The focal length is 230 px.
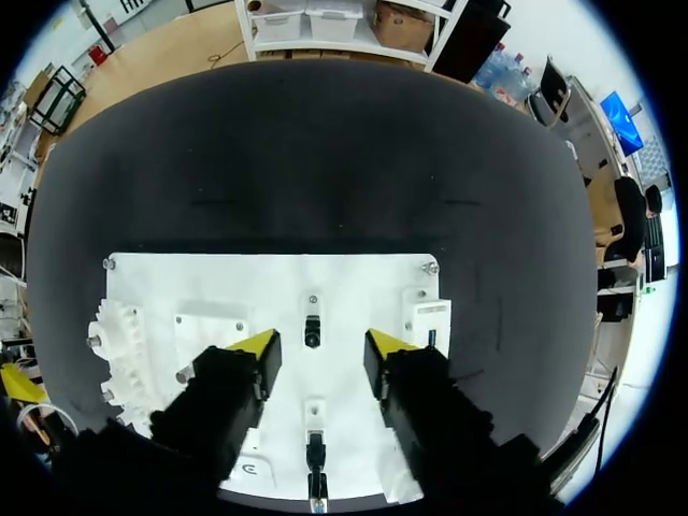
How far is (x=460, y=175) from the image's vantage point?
0.179m

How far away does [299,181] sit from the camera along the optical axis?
16.5 centimetres

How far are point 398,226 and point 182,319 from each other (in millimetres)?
178

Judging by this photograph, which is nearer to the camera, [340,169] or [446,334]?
[446,334]

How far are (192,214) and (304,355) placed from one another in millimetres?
136

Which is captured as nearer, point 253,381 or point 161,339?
point 253,381

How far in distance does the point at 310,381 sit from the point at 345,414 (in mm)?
41

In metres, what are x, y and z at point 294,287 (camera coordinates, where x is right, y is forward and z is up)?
(-0.025, 0.151, -0.024)

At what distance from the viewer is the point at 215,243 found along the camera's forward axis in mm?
154

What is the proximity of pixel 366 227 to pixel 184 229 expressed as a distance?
0.466ft

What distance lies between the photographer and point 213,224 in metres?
0.155

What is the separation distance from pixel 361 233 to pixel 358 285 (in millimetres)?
37

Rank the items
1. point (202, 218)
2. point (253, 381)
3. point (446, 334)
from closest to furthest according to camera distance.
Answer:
point (253, 381) → point (446, 334) → point (202, 218)

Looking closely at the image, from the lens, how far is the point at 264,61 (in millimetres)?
182

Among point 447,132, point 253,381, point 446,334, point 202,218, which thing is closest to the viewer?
point 253,381

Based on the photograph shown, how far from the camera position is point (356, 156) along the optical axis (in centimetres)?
17.1

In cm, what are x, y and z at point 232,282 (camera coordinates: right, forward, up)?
(-6.9, 14.8, -2.2)

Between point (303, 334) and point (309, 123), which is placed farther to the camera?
point (309, 123)

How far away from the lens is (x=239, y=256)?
5.95 inches

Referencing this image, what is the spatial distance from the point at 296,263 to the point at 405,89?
21.2 centimetres

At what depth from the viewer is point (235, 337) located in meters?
0.138

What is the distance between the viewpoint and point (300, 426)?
0.447 feet

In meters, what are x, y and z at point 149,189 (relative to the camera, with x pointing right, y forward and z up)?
(-0.166, 0.153, 0.056)
